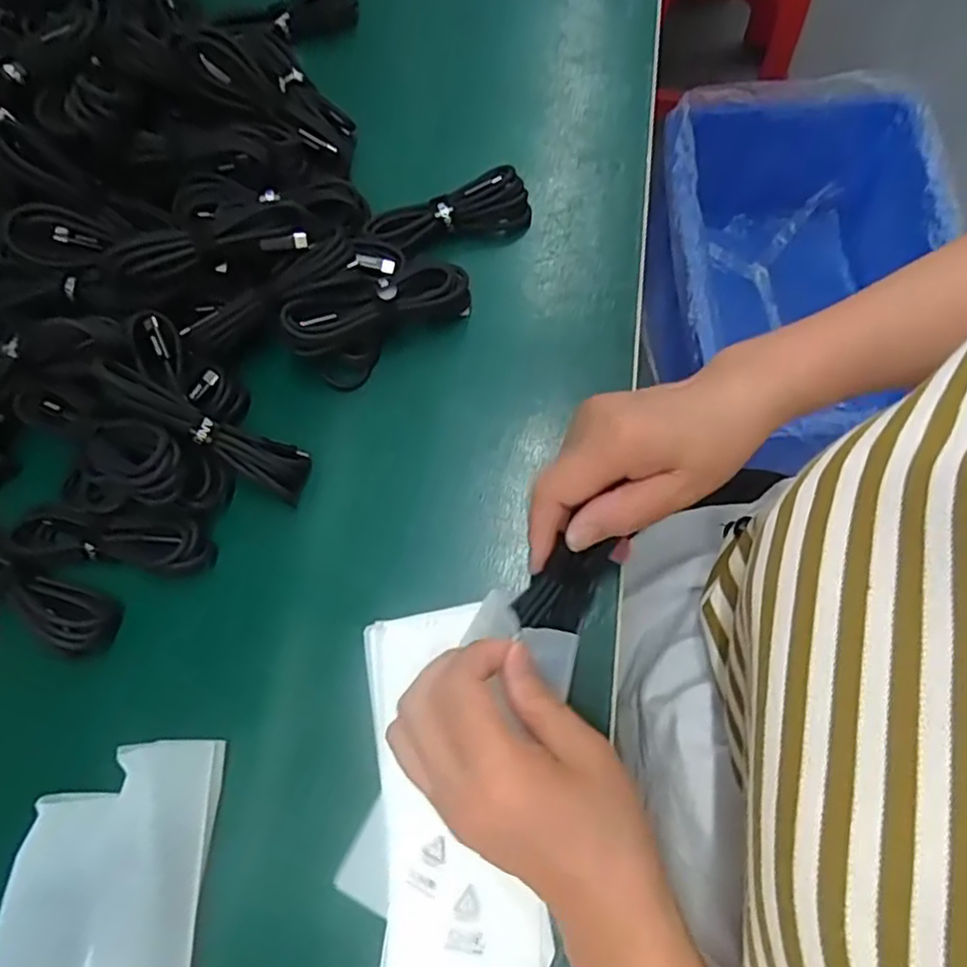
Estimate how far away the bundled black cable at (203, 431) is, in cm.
34.9
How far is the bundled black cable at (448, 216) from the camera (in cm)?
41.4
